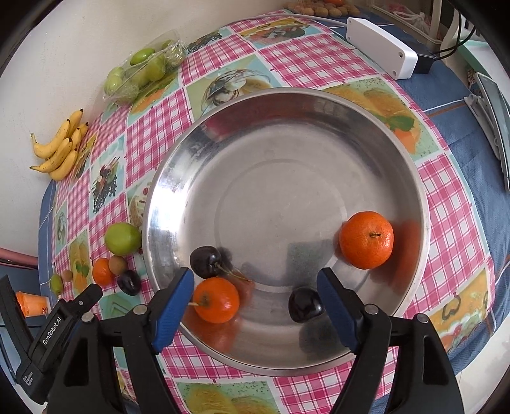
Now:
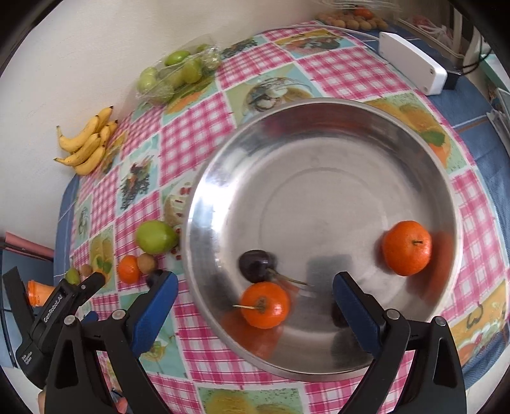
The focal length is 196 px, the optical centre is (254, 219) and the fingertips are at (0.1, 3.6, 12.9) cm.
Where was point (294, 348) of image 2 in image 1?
[254, 342]
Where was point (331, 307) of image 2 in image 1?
[288, 301]
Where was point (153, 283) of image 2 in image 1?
[125, 284]
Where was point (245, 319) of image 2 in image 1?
[200, 315]
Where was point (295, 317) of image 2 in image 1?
[253, 312]
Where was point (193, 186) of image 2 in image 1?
[151, 187]
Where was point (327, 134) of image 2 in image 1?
[282, 124]
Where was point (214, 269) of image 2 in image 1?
[174, 268]
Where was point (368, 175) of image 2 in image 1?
[325, 164]
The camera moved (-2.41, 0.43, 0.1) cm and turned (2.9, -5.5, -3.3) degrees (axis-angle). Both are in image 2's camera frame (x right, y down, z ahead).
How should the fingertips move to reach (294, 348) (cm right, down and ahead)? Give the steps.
In image 1: (254, 342)
Lens distortion: too large to triangulate
Depth by eye: about 13.0 cm
Right of the camera: about 3.2 cm
Down from the camera: about 10.4 cm
Offset = (right, down, depth) - fingertips = (3.2, 10.4, 13.0) - (0.1, 3.6, 12.9) = (3.1, 6.8, 0.1) cm
Between the fingers? no
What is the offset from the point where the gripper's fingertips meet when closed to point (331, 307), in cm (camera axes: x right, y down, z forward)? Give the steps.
In image 1: (288, 301)
Lens distortion: too large to triangulate
Depth by eye: about 14.0 cm
Right of the camera: about 6.4 cm
Down from the camera: about 7.2 cm
Offset = (right, down, depth) - fingertips = (6.4, 7.2, 14.0) - (0.1, 3.6, 12.9) = (6.3, 3.6, 1.1) cm
Between the fingers? no
